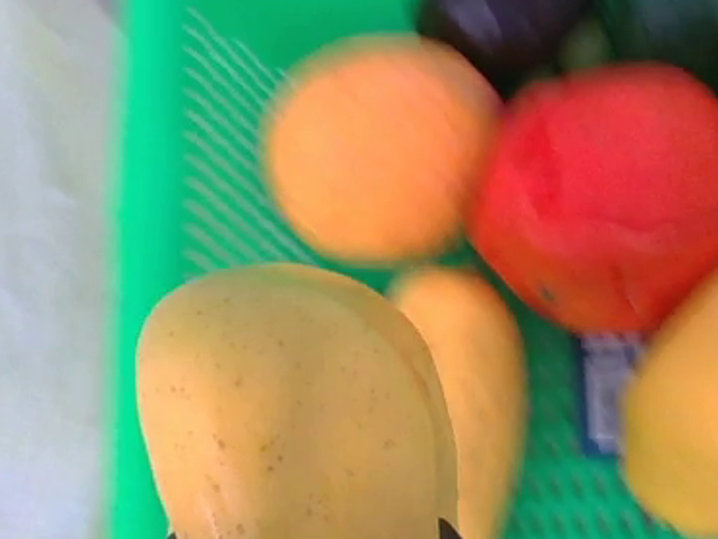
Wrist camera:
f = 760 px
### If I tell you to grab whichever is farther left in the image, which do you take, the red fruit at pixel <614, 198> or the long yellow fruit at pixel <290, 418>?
The long yellow fruit.

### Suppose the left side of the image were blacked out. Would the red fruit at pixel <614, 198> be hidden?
No.

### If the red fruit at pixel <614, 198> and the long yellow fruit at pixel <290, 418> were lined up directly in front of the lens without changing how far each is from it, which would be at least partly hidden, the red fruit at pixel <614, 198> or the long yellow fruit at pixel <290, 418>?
The red fruit.

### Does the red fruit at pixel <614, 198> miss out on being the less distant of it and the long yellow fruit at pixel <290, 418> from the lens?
Yes.

